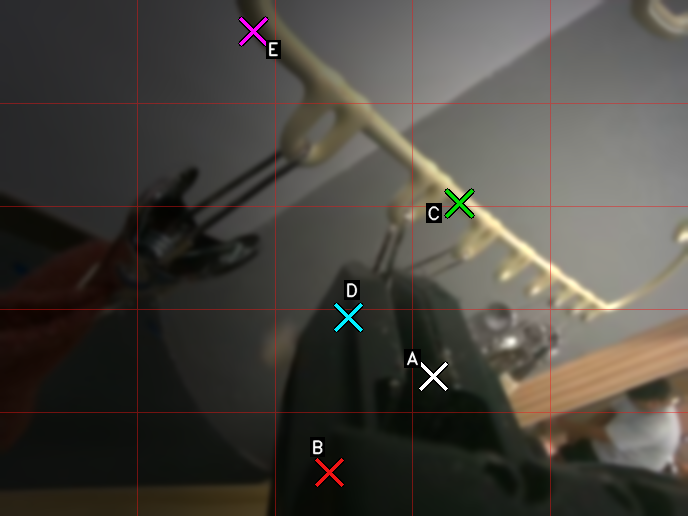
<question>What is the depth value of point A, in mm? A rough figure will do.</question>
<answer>66 mm</answer>
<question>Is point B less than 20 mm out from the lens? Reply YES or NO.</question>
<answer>NO</answer>
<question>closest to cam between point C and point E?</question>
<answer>point E</answer>
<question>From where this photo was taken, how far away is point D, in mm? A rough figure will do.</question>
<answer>72 mm</answer>
